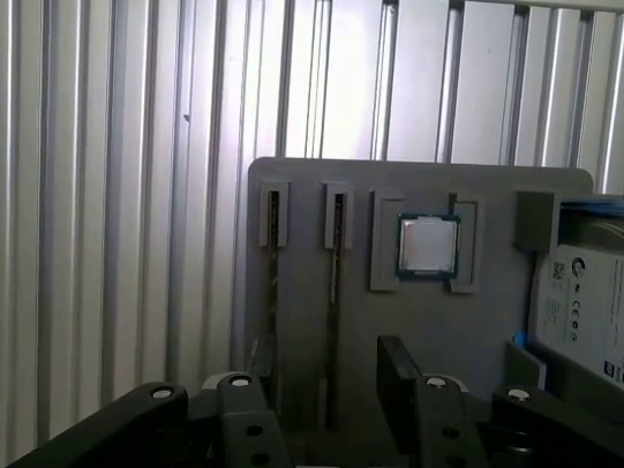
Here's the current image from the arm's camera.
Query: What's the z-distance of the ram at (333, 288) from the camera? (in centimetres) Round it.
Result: Approximately 27 cm.
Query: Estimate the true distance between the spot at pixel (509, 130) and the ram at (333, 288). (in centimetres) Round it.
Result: Approximately 14 cm.
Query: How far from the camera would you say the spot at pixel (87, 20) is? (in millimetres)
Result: Approximately 258 mm.
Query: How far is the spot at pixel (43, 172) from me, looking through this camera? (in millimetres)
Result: Approximately 266 mm.
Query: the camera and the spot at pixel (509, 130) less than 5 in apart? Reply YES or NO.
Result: NO.
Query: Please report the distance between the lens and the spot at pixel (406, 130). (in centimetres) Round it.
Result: Approximately 27 cm.
